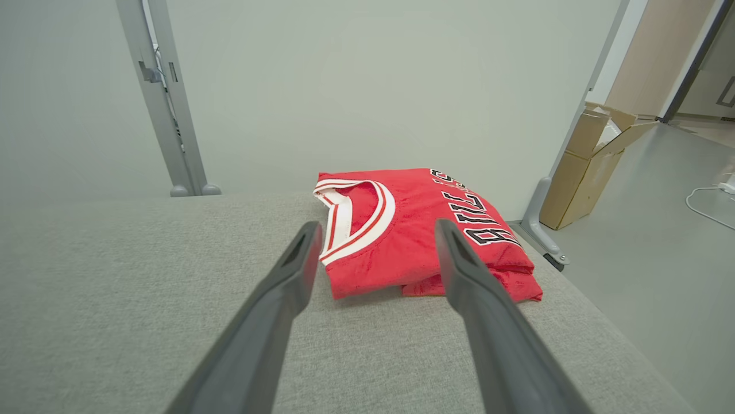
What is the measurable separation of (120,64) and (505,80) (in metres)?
0.822

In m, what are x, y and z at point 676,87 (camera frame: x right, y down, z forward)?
(3.567, -1.357, 3.055)

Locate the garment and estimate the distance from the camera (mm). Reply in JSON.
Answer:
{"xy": [413, 230], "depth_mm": 266}

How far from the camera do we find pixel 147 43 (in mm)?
508

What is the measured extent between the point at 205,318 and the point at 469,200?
0.288 metres

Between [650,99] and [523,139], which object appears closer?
[523,139]

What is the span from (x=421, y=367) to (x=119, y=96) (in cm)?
70.6

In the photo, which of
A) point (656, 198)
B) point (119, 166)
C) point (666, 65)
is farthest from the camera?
point (666, 65)

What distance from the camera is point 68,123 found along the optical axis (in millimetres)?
545

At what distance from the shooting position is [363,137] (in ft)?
2.262

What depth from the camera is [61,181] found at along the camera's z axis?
23.57 inches

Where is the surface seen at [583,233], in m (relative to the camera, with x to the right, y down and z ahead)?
(0.898, 0.113, 1.150)

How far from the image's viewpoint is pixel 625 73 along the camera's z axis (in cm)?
282.3

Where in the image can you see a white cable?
[687,200]

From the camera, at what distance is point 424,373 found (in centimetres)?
20.5

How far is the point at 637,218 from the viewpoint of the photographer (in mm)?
1280

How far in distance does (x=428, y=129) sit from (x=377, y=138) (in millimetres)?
134

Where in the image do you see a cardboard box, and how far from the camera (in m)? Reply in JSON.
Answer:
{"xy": [597, 167], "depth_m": 0.963}

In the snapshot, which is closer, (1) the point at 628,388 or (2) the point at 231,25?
(1) the point at 628,388

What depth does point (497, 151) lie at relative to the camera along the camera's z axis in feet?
2.599
